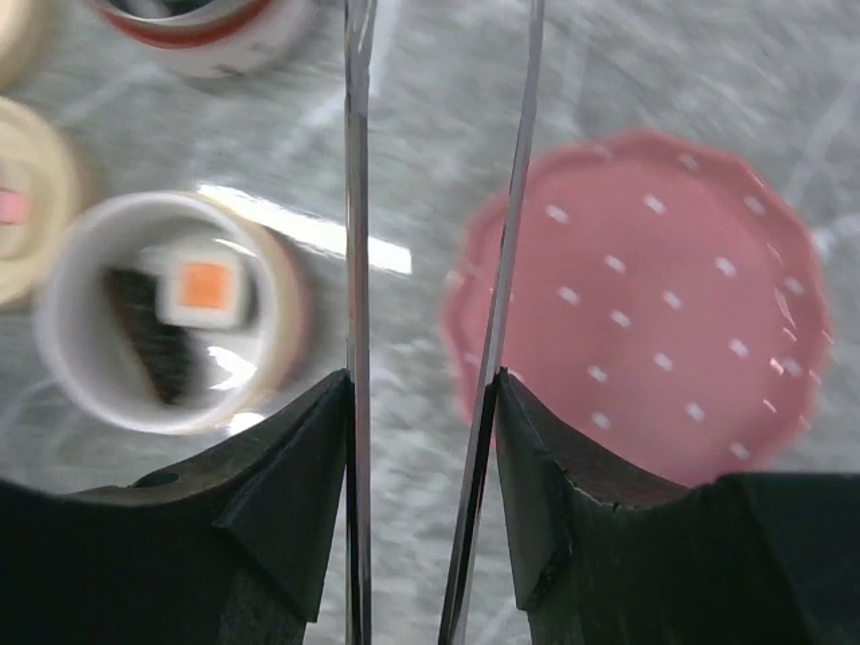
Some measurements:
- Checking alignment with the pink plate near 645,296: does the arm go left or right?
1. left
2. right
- 2. right
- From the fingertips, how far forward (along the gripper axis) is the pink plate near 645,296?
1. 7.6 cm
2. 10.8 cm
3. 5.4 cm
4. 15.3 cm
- 2. 10.8 cm
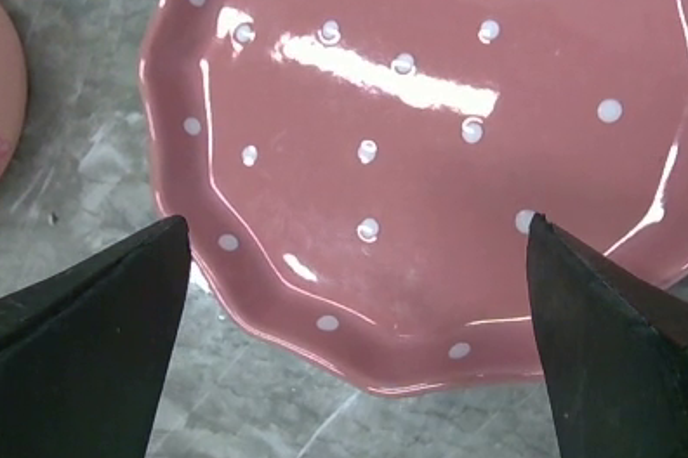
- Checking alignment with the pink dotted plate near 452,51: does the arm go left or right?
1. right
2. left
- 1. right
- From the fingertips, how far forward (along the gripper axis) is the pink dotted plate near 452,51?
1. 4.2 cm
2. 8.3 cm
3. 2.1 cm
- 2. 8.3 cm
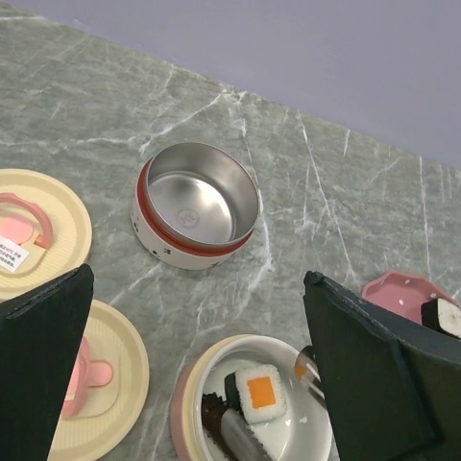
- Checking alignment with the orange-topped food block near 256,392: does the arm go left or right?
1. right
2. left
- 1. right
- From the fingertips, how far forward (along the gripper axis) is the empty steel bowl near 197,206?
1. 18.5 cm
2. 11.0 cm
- 1. 18.5 cm
